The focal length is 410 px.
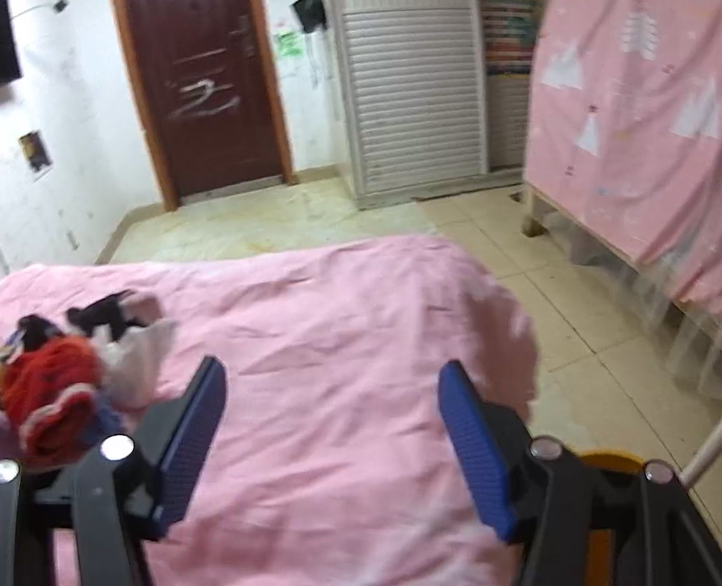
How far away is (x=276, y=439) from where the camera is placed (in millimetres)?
218

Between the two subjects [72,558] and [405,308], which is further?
[405,308]

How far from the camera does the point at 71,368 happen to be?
19.7 centimetres

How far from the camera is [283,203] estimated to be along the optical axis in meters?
2.383

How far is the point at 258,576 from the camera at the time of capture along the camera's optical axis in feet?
0.497

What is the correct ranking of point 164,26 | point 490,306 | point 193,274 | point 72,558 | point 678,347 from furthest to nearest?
point 164,26 → point 678,347 → point 193,274 → point 490,306 → point 72,558

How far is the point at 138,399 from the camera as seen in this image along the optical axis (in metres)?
0.232

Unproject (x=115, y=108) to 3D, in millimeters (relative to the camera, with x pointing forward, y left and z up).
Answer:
(2050, 1510, 1136)

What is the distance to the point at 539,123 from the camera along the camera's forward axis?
1458mm

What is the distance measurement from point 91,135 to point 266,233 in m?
1.306

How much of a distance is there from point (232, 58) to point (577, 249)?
7.071 ft

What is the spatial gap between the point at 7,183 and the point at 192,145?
1.359 meters

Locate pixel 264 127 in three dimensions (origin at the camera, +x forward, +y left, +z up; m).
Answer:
(2.411, 0.597, 1.039)

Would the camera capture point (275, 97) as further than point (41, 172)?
Yes

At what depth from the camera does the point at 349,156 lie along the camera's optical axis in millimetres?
2013

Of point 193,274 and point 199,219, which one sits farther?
point 199,219

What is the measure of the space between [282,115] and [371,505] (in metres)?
2.524

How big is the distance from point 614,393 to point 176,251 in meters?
2.085

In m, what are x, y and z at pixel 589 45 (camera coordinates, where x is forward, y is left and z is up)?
(1.104, -0.830, 0.851)

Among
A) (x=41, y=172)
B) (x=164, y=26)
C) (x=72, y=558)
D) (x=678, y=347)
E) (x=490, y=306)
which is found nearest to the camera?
(x=72, y=558)

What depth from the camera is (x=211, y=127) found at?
2.331 m

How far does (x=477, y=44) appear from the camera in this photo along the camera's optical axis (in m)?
1.777

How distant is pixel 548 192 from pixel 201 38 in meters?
2.102
